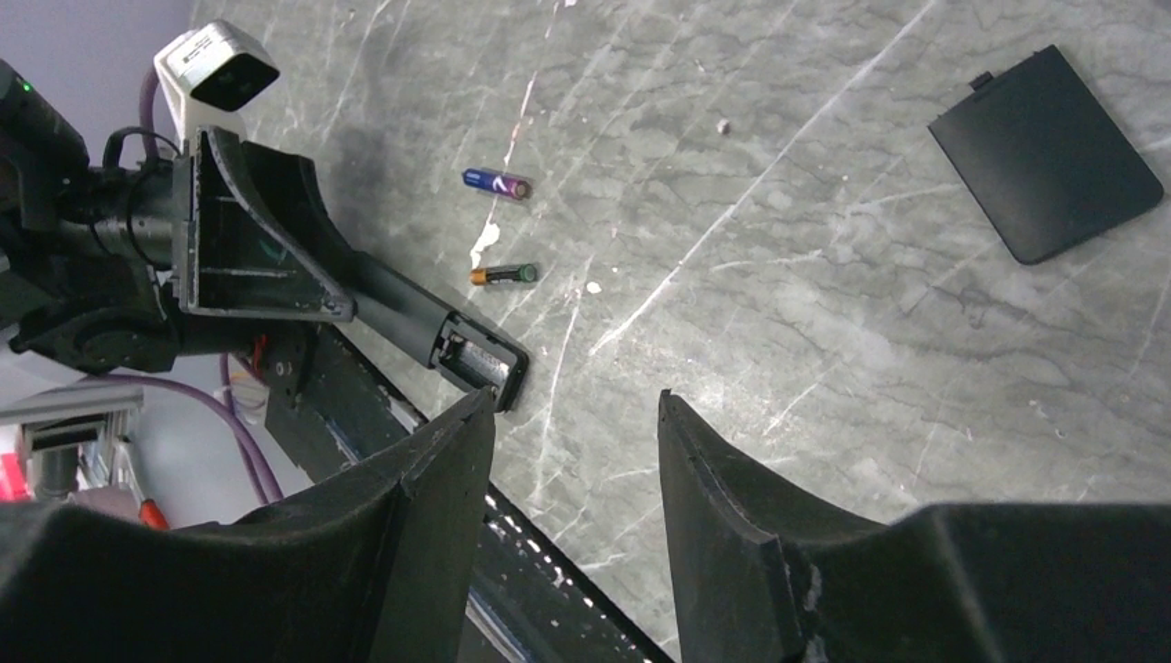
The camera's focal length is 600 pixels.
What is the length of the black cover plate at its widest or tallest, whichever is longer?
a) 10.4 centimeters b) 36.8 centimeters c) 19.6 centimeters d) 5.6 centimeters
d
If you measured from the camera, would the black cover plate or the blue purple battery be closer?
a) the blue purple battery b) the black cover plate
b
